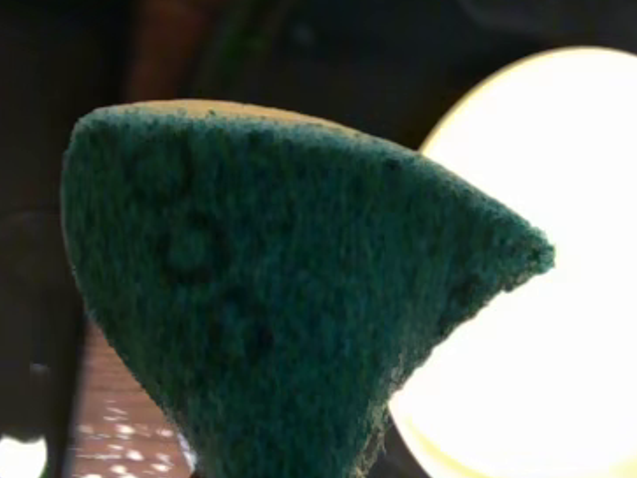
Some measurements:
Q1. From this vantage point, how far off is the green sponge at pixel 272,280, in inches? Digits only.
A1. 2.6

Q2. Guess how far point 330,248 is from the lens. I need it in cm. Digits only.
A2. 6.8

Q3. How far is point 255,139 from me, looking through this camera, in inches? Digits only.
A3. 2.6

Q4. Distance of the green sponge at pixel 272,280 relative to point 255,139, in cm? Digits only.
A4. 1.6

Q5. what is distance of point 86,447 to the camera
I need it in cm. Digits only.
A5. 18.5

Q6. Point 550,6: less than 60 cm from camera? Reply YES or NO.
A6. YES

